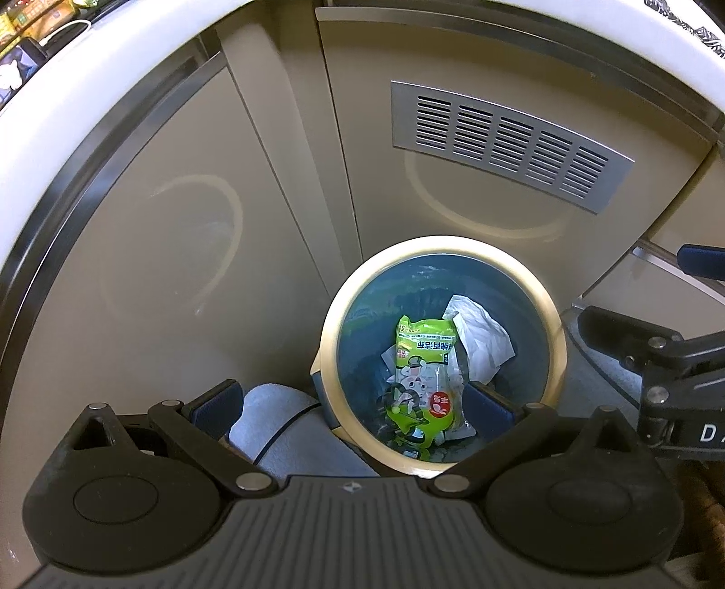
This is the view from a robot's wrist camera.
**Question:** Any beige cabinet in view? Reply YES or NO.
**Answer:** YES

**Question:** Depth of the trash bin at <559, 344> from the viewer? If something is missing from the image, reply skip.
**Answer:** 348 millimeters

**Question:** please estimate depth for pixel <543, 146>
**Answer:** 246 millimeters

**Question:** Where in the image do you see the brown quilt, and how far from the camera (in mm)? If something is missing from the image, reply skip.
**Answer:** skip

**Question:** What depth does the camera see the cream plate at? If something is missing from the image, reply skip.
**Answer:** skip

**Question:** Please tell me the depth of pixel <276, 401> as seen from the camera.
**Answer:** 368 millimeters

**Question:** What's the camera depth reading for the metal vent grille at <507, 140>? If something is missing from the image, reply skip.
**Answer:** 262 millimeters

